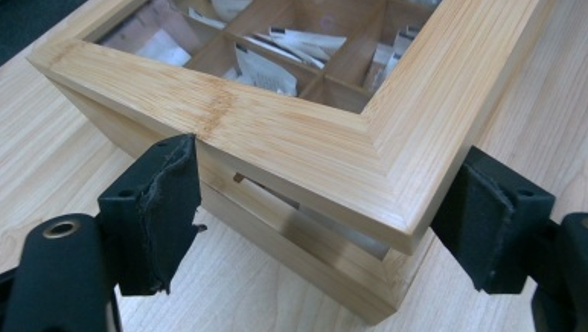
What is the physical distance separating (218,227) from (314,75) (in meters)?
0.114

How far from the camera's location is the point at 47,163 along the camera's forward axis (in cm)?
25.4

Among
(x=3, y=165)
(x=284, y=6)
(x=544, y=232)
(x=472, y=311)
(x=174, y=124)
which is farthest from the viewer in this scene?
(x=3, y=165)

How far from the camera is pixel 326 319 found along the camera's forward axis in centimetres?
18.1

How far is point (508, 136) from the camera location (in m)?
0.226

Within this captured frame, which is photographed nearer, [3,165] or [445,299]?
[445,299]

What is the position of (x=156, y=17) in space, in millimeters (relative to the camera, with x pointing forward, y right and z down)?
(223, -95, -102)

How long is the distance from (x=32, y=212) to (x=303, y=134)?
242mm

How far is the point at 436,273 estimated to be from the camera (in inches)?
7.38

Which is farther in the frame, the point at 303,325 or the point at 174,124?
the point at 303,325

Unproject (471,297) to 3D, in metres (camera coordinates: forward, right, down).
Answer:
(0.180, 0.096, 0.071)

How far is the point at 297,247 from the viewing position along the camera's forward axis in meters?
0.131

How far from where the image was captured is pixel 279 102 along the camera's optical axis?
102mm

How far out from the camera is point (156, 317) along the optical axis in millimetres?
190

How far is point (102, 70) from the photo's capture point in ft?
0.526

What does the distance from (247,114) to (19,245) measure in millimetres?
222

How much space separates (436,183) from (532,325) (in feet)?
0.502

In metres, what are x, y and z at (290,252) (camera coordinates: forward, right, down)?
(0.152, -0.002, 0.039)

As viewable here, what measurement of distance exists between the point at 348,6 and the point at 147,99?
0.145 metres

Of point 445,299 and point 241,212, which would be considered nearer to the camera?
point 241,212

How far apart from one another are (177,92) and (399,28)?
144 millimetres

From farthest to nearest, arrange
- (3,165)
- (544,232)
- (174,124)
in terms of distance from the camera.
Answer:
1. (3,165)
2. (174,124)
3. (544,232)

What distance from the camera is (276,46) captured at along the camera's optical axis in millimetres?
202
